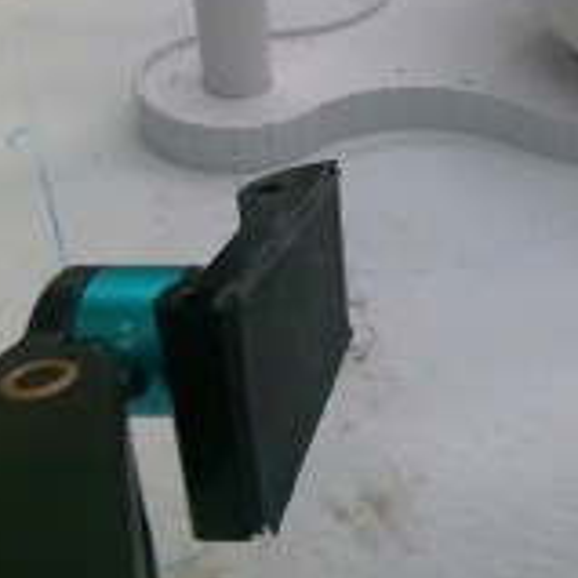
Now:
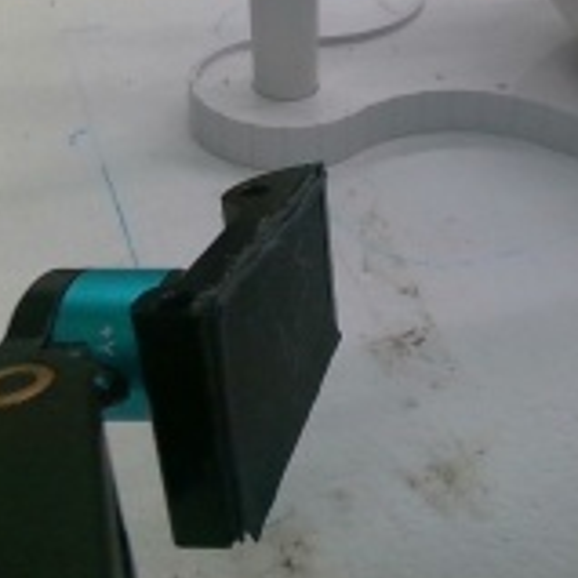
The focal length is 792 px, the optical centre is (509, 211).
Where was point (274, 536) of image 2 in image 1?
[191, 573]
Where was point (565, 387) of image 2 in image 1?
[513, 407]
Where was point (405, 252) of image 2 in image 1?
[354, 260]
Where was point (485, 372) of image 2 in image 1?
[429, 391]
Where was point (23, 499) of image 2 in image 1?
on the gripper
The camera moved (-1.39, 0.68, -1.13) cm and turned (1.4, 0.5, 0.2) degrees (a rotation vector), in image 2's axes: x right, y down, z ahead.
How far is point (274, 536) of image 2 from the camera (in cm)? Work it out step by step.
In image 1: (191, 573)
Lens distortion: small
Without the rotation = (191, 573) rotated by (-1.4, -0.5, -0.2) degrees = (181, 599)
Shift in x = 181 − 274 = -93 px
Pixels from centre = 181 − 509 = -328 px
Depth = (focal length × move right − pixels from centre × move ahead) / shift = (792 × (-1.39) − (-328) × (-1.13)) / (-93) = (-1100.88 − 370.64) / (-93) = -1471.52 / (-93) = 15.8 cm
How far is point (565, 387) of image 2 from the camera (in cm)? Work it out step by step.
In image 1: (513, 407)
Lens distortion: small
Without the rotation = (513, 407) rotated by (-1.4, -0.5, -0.2) degrees = (507, 428)
Shift in x = 507 − 565 = -58 px
Pixels from centre = 507 − 509 = -2 px
Depth = (focal length × move right − pixels from centre × move ahead) / shift = (792 × (-1.39) − (-2) × (-1.13)) / (-58) = (-1100.88 − 2.26) / (-58) = -1103.14 / (-58) = 19.0 cm
